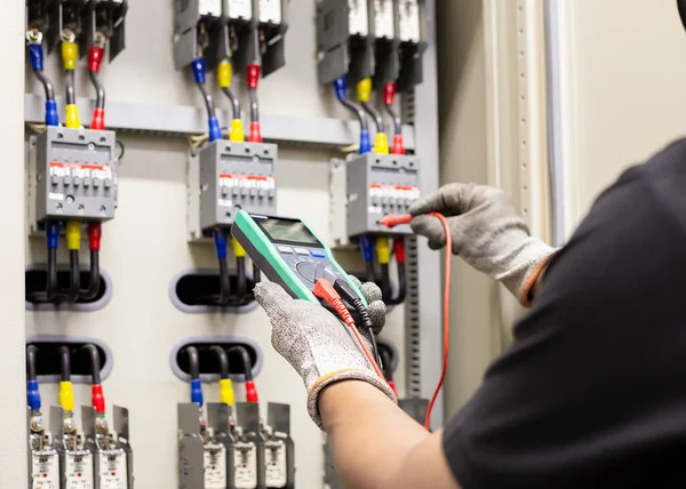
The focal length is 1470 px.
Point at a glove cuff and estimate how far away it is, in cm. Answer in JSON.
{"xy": [338, 378], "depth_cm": 136.8}
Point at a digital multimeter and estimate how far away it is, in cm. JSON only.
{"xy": [288, 254], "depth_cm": 162.9}
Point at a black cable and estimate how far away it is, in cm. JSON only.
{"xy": [360, 311], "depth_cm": 154.3}
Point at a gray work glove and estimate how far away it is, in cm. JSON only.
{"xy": [320, 341], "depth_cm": 144.2}
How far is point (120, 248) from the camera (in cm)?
206.2
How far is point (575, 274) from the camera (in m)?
1.100
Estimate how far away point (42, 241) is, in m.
2.020
